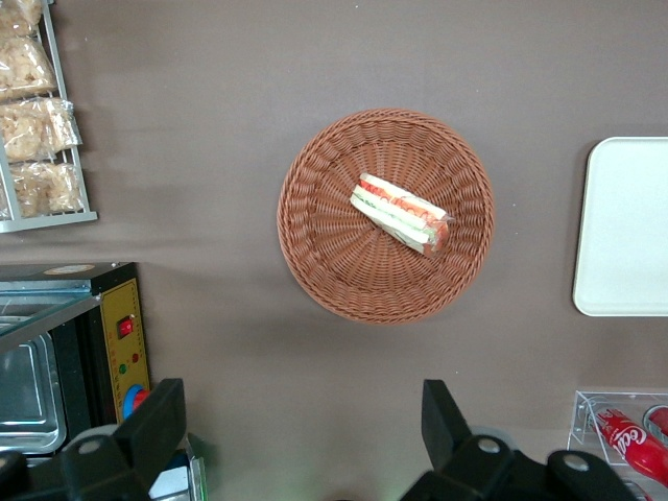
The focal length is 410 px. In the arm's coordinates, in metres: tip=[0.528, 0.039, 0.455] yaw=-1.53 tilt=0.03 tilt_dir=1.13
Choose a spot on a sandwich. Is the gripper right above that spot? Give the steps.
Sandwich: pixel (402, 213)
Going straight down, the gripper lands at: (335, 246)
Gap right in the image: about 0.089 m
Gap up in the image: about 0.050 m
Image right, in the arm's axes = (cos(yaw), sin(yaw)) = (cos(-1.53), sin(-1.53)) = (0.041, -0.999)
Image up, in the arm's axes = (-sin(yaw), cos(yaw)) = (0.999, 0.041)
Move = gap right * image right + gap up * image up = 0.089 * (0.041, -0.999) + 0.050 * (0.999, 0.041) = (0.054, -0.087) m
Target = tip + move = (0.528, 0.039) + (0.054, -0.087) = (0.582, -0.048) m
Length of the move = sqrt(0.054^2 + (-0.087)^2) = 0.102 m
Lined up (within 0.02 m)? 0.102 >= 0.02, so no
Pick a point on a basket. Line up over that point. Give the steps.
Basket: pixel (323, 252)
Going straight down, the gripper lands at: (335, 246)
Gap right in the image: about -0.018 m
Gap up in the image: about -0.008 m
Image right, in the arm's axes = (cos(yaw), sin(yaw)) = (cos(-1.53), sin(-1.53)) = (0.041, -0.999)
Image up, in the arm's axes = (-sin(yaw), cos(yaw)) = (0.999, 0.041)
Move = gap right * image right + gap up * image up = -0.018 * (0.041, -0.999) + (-0.008) * (0.999, 0.041) = (-0.009, 0.018) m
Target = tip + move = (0.528, 0.039) + (-0.009, 0.018) = (0.519, 0.057) m
Length of the move = sqrt((-0.009)^2 + 0.018^2) = 0.02012 m
Lined up before the move (within 0.02 m)? 0.02012 >= 0.02, so no
